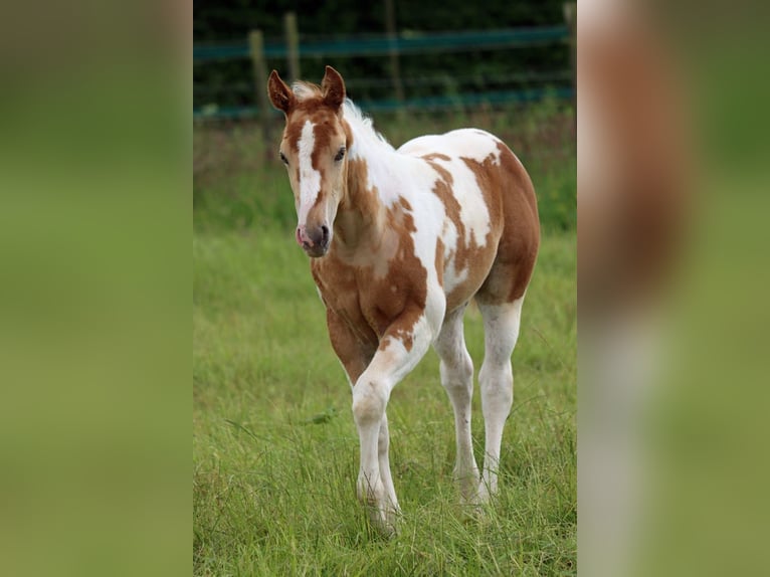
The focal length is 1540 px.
How long is the paint horse in reality, in m? Just the number. Answer: 1.22
